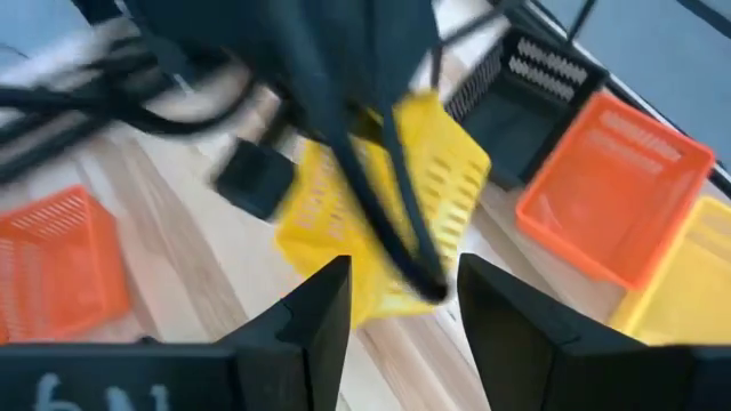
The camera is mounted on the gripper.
Which way should the black basket at (516, 103) be pushed to move it toward the nearest side edge of the photo, right or left?
=> right
After spinning the image half a turn, is the yellow basket at (676, 313) on the right-hand side?
=> no
